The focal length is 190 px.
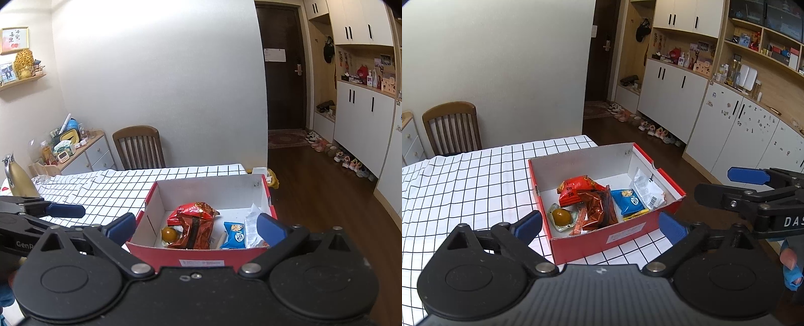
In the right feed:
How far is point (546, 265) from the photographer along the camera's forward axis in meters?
0.061

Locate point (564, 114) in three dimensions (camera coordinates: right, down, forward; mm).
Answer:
(-257, -376, 1292)

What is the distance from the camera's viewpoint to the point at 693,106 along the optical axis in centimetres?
168.5

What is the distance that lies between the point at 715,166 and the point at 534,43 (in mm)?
1829

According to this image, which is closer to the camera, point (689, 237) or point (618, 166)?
point (689, 237)

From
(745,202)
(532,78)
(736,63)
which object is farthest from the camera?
(736,63)

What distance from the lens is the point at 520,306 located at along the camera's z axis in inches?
1.52

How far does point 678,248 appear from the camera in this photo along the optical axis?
7.1 centimetres

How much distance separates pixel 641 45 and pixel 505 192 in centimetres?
290.6

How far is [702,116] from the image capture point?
162.0 centimetres

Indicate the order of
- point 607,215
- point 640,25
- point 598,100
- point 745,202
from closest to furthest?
1. point 745,202
2. point 607,215
3. point 640,25
4. point 598,100

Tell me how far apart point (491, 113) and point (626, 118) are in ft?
6.167

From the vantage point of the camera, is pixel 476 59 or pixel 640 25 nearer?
pixel 476 59

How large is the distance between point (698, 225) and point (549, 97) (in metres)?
1.243

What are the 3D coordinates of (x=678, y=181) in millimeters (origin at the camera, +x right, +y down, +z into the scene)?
(730, 132, 1662)

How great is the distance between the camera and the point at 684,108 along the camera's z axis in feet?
5.890

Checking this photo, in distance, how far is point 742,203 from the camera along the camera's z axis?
0.106 m

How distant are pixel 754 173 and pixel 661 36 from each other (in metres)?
2.521

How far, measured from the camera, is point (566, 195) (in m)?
0.367

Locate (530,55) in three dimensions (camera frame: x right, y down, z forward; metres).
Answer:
(-0.423, -0.670, 0.924)

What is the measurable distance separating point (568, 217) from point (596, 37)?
2.801 metres

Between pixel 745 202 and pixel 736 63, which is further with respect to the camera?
pixel 736 63

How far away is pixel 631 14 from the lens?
6.849 ft
